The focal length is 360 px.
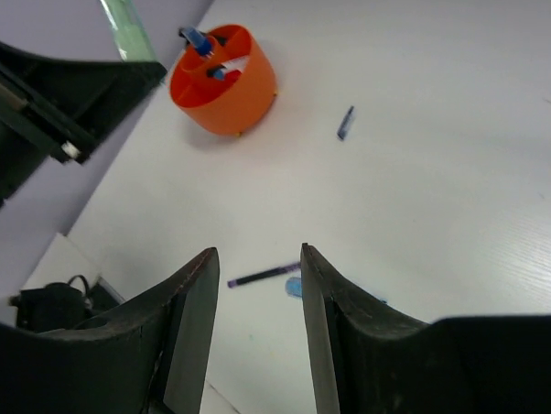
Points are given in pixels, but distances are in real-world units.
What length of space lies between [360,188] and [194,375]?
366mm

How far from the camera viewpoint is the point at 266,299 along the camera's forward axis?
43.7 centimetres

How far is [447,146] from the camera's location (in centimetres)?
40.5

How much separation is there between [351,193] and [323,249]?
2.98 inches

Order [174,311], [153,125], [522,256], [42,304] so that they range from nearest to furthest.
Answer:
[174,311] → [522,256] → [42,304] → [153,125]

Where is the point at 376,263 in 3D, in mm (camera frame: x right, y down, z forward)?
(109, 61, 393)

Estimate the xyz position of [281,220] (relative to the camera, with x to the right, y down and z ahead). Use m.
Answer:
(0.008, 0.017, 0.470)

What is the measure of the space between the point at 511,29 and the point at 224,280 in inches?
18.16

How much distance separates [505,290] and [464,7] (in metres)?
0.359

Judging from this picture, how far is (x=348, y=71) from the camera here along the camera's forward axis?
1.675ft

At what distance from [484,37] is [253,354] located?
18.42 inches

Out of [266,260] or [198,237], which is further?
[198,237]

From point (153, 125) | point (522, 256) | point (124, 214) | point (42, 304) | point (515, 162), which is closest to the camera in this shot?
point (522, 256)

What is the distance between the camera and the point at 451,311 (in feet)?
1.124

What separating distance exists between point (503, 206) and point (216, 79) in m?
0.370

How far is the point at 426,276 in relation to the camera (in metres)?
0.365

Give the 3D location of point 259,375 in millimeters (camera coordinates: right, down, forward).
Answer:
(-18, 190, 407)

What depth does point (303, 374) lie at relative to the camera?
0.385 metres

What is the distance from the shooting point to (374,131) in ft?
1.495

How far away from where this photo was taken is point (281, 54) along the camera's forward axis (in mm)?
589

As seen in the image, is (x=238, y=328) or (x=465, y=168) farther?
(x=238, y=328)

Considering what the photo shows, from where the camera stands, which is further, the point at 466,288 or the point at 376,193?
the point at 376,193

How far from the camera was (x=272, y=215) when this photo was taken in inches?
18.86
